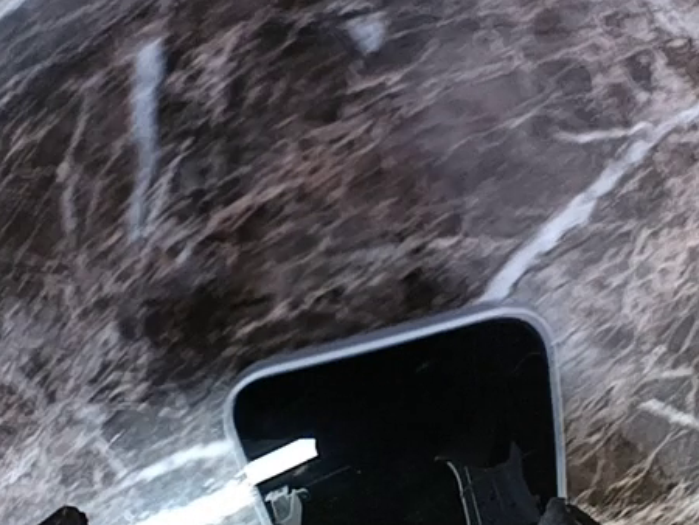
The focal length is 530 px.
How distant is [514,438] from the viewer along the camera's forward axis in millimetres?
114

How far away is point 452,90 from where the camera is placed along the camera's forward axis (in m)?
0.106

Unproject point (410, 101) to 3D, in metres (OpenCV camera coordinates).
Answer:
(0.013, -0.033, 0.105)

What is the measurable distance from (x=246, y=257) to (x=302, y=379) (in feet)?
0.091

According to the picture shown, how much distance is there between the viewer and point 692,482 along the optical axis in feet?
0.432

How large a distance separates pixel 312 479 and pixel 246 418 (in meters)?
0.021

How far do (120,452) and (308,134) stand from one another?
87mm

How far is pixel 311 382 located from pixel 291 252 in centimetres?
2.7

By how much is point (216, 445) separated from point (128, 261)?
0.154 feet

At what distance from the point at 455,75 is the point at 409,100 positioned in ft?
0.038

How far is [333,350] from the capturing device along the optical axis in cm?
11.4

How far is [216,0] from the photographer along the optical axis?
9.8 cm

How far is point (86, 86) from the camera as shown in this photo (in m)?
0.099

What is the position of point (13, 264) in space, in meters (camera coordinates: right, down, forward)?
(-0.076, 0.000, 0.105)

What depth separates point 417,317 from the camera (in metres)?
0.114

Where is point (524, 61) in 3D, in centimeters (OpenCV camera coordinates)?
(3.8, -4.3, 10.5)

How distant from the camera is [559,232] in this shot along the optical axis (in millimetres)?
113

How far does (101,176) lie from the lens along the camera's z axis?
103mm
